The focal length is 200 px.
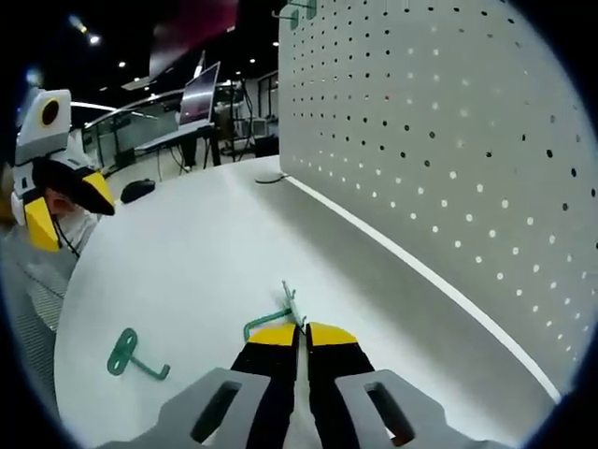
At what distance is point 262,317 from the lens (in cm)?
13.4

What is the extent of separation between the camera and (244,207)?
0.281 m

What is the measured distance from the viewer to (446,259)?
0.142 metres

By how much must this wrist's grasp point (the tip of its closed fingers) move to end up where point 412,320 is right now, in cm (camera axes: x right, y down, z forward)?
(7.6, 1.5, 0.0)

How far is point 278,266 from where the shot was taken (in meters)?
0.183

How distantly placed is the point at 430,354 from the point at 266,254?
0.568 ft

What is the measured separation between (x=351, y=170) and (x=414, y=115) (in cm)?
10.4

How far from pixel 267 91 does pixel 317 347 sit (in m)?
6.430

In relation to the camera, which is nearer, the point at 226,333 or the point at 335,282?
the point at 226,333

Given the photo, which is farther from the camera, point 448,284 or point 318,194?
point 318,194

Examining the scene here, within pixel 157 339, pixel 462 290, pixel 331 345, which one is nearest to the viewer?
pixel 331 345

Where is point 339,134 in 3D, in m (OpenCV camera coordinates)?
(0.045, -0.117, 0.215)

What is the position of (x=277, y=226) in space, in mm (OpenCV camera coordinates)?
(-30, -6, 238)

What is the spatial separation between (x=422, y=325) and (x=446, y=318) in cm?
2.7

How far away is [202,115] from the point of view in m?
0.558

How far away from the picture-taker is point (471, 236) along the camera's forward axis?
0.115 meters

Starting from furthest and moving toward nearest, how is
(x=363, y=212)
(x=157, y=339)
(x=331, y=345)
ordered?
(x=363, y=212), (x=157, y=339), (x=331, y=345)

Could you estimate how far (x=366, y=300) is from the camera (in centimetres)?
14.8

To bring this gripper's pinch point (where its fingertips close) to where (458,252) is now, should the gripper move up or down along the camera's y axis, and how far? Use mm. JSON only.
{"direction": "up", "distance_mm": 38}

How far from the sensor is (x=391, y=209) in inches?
7.38

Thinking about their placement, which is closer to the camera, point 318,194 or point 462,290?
point 462,290

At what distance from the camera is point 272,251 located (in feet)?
0.658

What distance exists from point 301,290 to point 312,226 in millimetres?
97

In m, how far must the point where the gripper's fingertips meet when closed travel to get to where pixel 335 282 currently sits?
0.044

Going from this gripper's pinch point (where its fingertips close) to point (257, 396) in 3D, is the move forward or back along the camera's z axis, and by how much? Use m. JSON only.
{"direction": "back", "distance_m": 0.083}

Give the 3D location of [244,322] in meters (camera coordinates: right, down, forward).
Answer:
(-0.043, 0.067, 0.131)

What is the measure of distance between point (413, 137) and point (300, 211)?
0.174 m
